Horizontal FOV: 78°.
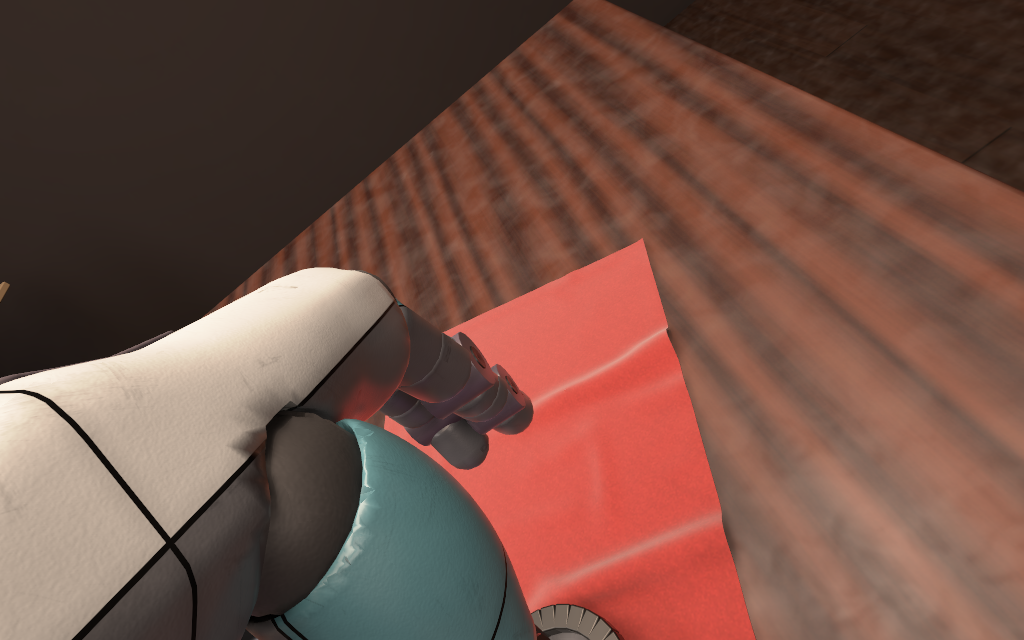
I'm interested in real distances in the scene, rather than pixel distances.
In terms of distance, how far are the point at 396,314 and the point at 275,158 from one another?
223.9 cm

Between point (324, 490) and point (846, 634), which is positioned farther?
point (846, 634)

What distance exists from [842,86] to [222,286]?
84.38 inches

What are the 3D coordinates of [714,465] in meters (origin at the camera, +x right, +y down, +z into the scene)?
(0.150, 0.108, 0.469)

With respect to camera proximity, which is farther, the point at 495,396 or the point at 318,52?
the point at 318,52

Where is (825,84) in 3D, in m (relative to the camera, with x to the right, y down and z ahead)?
(0.837, -0.629, 1.689)

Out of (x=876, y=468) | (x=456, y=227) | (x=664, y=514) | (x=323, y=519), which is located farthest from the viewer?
(x=456, y=227)

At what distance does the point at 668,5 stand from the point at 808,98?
190.7 centimetres

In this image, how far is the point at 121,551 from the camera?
6.7cm

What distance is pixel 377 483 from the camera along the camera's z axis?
0.095 metres

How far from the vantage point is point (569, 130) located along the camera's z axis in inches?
33.38

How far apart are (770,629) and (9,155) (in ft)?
7.841

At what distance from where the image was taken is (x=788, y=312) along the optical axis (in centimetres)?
50.7

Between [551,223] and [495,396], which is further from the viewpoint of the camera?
[551,223]

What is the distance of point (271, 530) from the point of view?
0.282 ft

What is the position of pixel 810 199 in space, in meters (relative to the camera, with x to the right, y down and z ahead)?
(0.263, -0.106, 0.558)

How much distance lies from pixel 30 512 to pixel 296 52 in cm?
221.9

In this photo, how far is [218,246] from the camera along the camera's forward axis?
7.521ft

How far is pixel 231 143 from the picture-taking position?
2.103 m

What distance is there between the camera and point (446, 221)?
0.895m

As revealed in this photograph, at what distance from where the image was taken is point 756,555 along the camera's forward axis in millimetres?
418

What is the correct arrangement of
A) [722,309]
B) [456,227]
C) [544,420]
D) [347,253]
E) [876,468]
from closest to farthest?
[876,468] < [722,309] < [544,420] < [456,227] < [347,253]

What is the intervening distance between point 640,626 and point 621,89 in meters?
0.653
